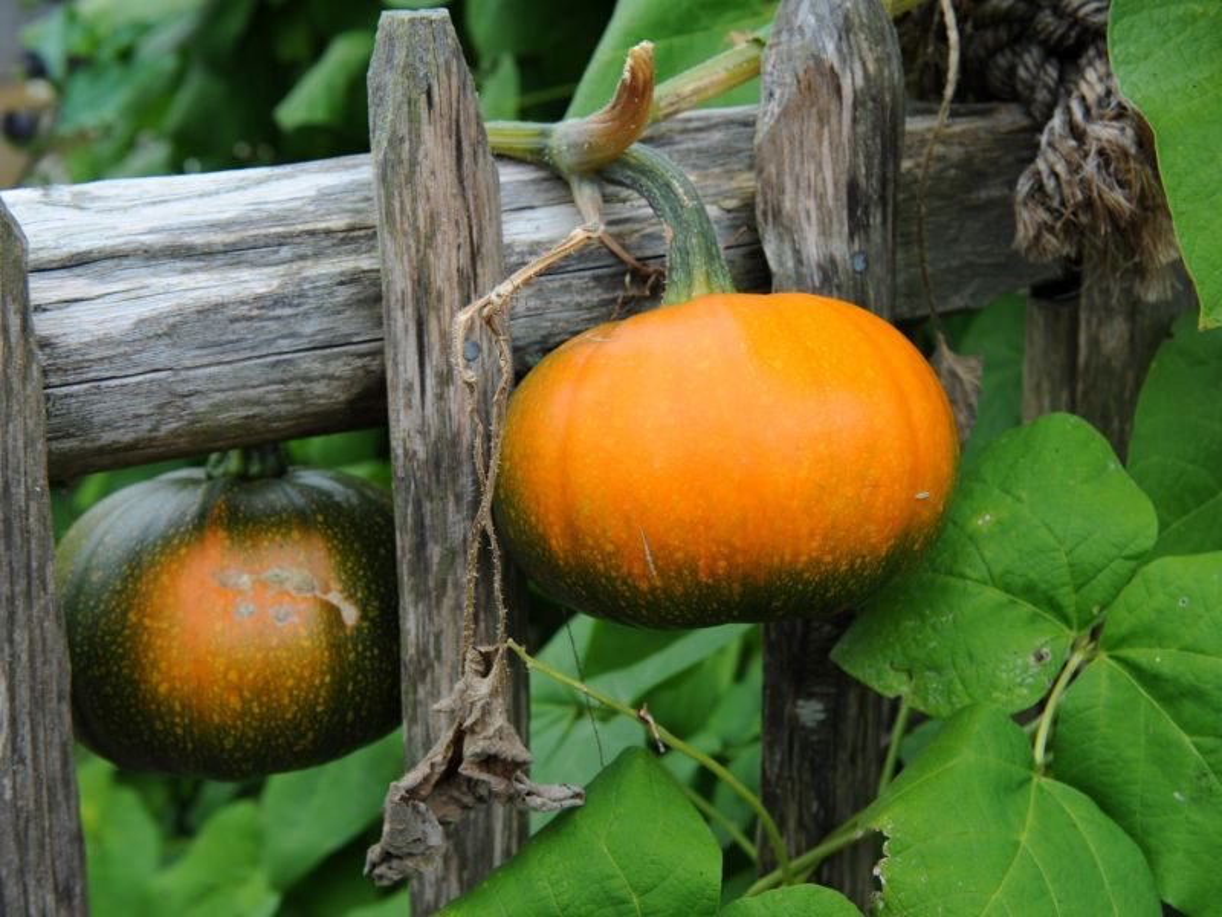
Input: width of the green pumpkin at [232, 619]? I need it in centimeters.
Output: 15.5 centimeters
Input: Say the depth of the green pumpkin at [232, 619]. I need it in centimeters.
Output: The camera is 108.3 centimeters from the green pumpkin at [232, 619].
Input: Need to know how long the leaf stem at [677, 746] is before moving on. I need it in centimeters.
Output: I'd put the leaf stem at [677, 746] at 16.7 centimeters.
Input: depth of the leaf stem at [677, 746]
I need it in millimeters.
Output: Looks like 1050 millimeters.
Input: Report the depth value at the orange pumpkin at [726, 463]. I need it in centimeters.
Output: It's roughly 97.4 centimeters from the lens.
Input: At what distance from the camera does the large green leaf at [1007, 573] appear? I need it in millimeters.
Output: The large green leaf at [1007, 573] sits about 1076 millimeters away.
